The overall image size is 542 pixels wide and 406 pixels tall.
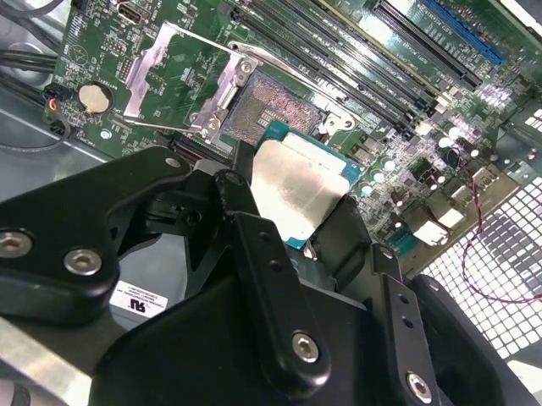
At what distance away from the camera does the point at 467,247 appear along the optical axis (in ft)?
0.809

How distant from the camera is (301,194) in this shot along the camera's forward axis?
0.148 m

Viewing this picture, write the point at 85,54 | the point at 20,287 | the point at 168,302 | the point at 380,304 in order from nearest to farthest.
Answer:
the point at 20,287
the point at 380,304
the point at 168,302
the point at 85,54

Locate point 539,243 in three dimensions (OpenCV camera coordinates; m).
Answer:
(0.167, 0.026, 0.205)

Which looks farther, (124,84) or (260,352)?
(124,84)

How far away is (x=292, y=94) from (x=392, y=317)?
18.1 centimetres

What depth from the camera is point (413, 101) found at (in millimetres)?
232

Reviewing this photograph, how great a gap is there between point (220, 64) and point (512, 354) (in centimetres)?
25.2

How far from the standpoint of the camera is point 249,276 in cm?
7.3

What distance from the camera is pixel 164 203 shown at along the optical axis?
0.101 m

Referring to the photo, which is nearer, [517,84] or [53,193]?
[53,193]

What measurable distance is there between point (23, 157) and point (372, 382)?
24.4 cm

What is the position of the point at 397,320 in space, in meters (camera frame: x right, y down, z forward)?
(0.032, 0.030, 0.083)

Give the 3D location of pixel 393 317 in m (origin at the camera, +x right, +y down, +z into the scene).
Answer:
(0.031, 0.029, 0.084)

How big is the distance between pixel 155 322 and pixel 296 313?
27 millimetres

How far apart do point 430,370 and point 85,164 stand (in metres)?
0.251

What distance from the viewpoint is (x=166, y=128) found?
249mm

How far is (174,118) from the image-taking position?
0.804ft

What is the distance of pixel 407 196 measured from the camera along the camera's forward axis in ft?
0.911

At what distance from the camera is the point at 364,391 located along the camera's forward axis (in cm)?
6.9

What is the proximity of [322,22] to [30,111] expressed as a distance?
22.1cm

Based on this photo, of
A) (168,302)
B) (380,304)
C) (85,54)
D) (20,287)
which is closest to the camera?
(20,287)

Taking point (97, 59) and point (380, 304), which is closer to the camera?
point (380, 304)
